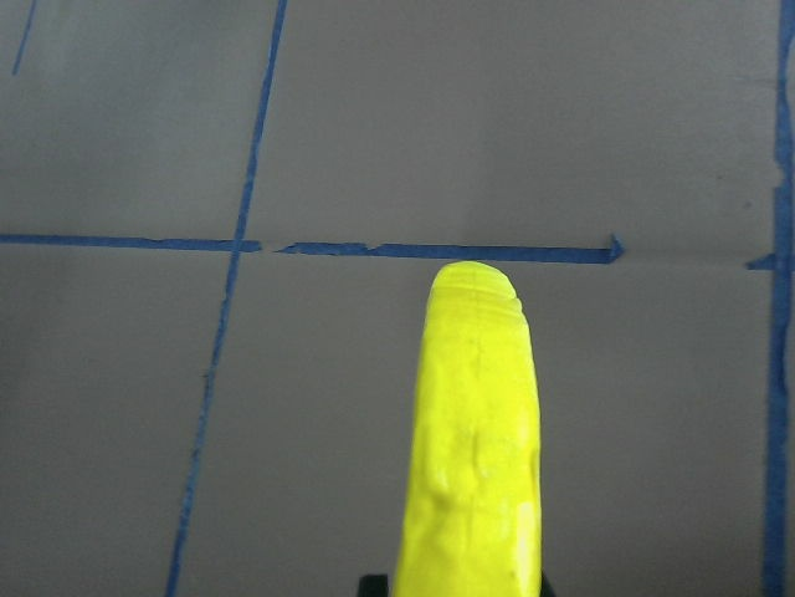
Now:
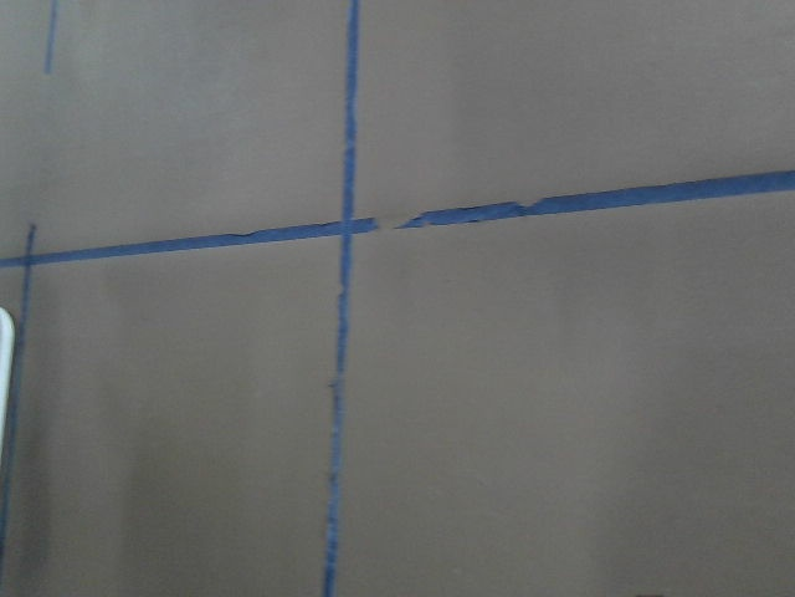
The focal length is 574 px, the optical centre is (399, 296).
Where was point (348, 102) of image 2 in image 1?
[254, 144]
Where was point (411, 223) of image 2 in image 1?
[287, 249]
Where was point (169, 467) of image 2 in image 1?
[62, 433]
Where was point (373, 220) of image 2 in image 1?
[258, 243]
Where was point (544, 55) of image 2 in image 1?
[401, 132]
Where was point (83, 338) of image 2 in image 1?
[7, 313]
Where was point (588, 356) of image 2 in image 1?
[396, 371]
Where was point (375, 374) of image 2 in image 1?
[240, 370]
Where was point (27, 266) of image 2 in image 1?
out of view
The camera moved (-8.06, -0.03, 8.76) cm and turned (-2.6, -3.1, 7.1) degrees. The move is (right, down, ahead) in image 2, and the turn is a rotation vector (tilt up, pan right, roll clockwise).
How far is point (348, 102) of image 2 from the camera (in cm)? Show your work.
Same point in image 1: (254, 144)
Lens distortion: small
Corrected for the turn = (254, 144) rotated by (2.6, 3.1, -7.1) degrees = (266, 135)
Parallax in x = 266 - 348 = -82 px
Pixels from centre = 266 - 399 = -133 px
Depth = (focal length * move right - pixels from centre * move ahead) / parallax = (574 * (-8.06) - (-133) * 8.76) / (-82) = (-4626.44 - (-1165.08)) / (-82) = -3461.36 / (-82) = 42.2 cm
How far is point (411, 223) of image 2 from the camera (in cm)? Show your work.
Same point in image 1: (287, 249)
Lens distortion: small
Corrected for the turn = (287, 249) rotated by (2.6, 3.1, -7.1) degrees = (312, 236)
Parallax in x = 312 - 411 = -99 px
Pixels from centre = 312 - 399 = -87 px
Depth = (focal length * move right - pixels from centre * move ahead) / parallax = (574 * (-8.06) - (-87) * 8.76) / (-99) = (-4626.44 - (-762.12)) / (-99) = -3864.32 / (-99) = 39.0 cm
